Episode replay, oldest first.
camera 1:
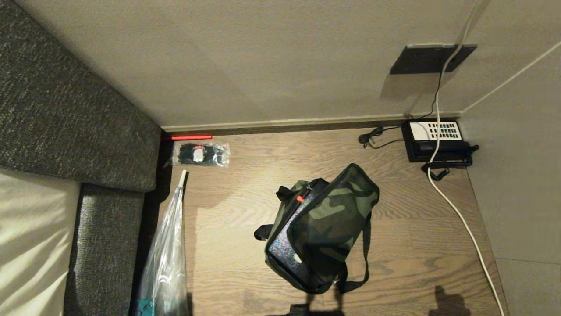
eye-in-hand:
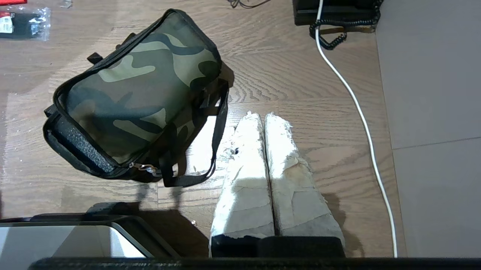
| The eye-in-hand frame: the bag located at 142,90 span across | 35 cm |
